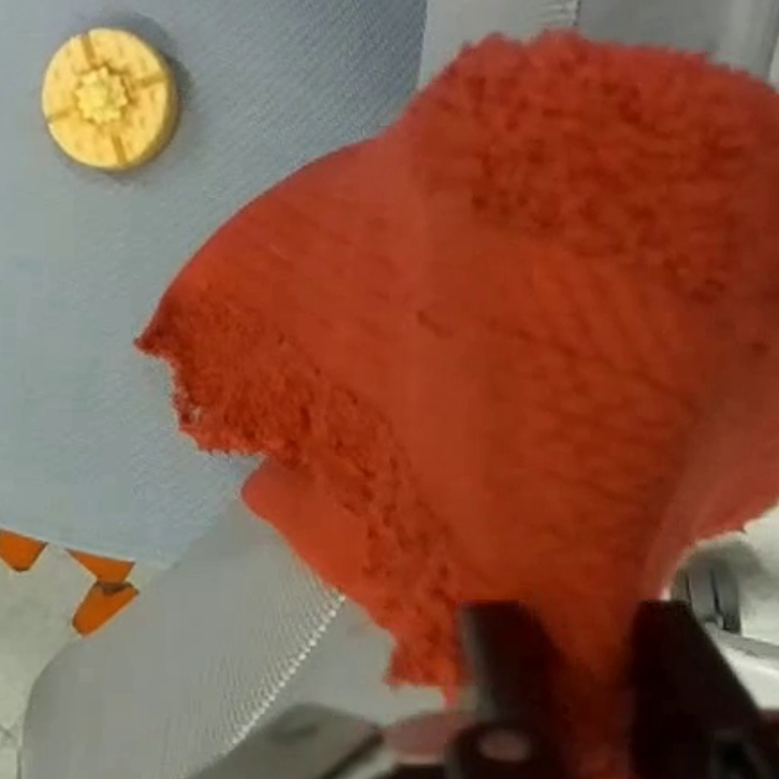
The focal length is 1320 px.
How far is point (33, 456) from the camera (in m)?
0.77
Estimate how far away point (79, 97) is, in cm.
71.2
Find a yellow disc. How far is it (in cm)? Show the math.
Location: (110, 87)
Edge pixels: (109, 29), (109, 169)
Span in pixels = 169 - 29 = 140 px
Actual span ≈ 7.2 cm
Distance from the camera = focal length · actual span / span in pixels = 1320 · 7.2 / 140 = 67.9 cm
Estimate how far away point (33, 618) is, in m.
1.32
